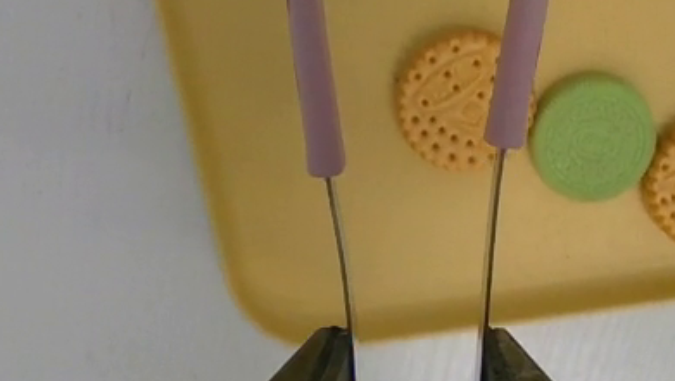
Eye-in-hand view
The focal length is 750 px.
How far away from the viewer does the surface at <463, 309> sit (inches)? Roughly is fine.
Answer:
11 in
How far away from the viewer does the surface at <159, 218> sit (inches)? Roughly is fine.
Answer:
12 in
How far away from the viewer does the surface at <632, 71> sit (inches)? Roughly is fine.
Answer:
10 in
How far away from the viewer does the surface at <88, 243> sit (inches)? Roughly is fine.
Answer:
12 in
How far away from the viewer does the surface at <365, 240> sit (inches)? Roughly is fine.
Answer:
11 in
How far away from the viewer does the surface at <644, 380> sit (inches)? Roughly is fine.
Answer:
12 in
